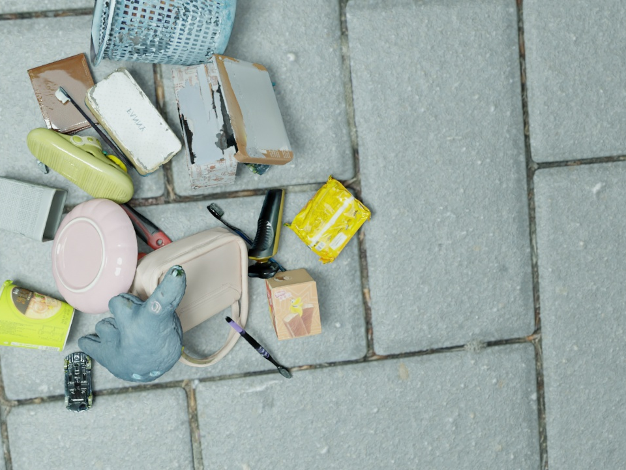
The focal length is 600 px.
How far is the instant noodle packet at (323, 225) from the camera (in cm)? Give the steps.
Endpoints: (352, 194), (305, 244)
Physical span ≈ 12.3 cm
Span in the image = √((352 − 305)² + (244 − 194)²) = 69 px
Depth = focal length × physical span ÷ span in the image = 600 × 12.3 ÷ 69 = 107.0 cm
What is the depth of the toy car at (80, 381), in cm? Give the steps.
Endpoints: (77, 351), (79, 411)
Physical span ≈ 10.5 cm
Span in the image = √((79 − 77)² + (411 − 351)²) = 60 px
Depth = focal length × physical span ÷ span in the image = 600 × 10.5 ÷ 60 = 105.0 cm
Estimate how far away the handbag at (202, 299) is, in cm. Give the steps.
Endpoints: (203, 230), (202, 366)
Physical span ≈ 23.1 cm
Span in the image = √((203 − 202)² + (366 − 230)²) = 136 px
Depth = focal length × physical span ÷ span in the image = 600 × 23.1 ÷ 136 = 101.9 cm
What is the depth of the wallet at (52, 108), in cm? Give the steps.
Endpoints: (54, 61), (78, 131)
Physical span ≈ 12.6 cm
Span in the image = √((78 − 54)² + (131 − 61)²) = 74 px
Depth = focal length × physical span ÷ span in the image = 600 × 12.6 ÷ 74 = 102.2 cm
